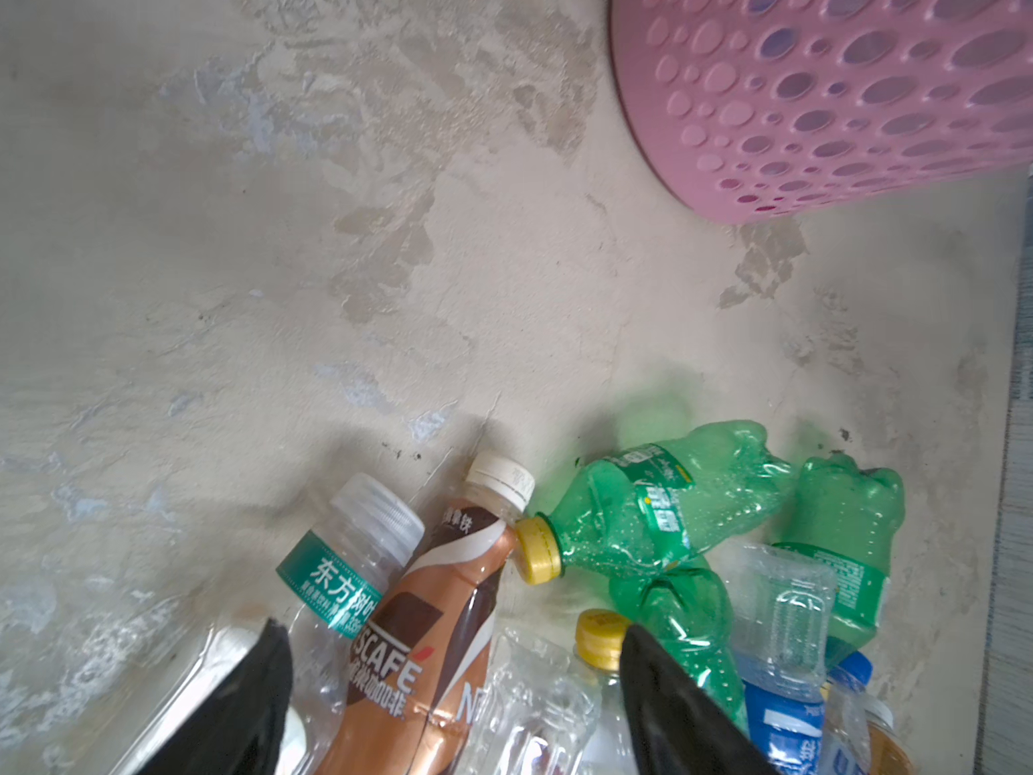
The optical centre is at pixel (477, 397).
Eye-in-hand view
> What is the position of the green label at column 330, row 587 in m, measured from the camera along the axes x right, y down, z forward?
(-0.047, 0.069, 0.168)
> Identify the green bottle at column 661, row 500 and give its position relative to the camera as x, y, z in m, using the axes x right, y down, z forward.
(0.103, 0.052, 0.224)
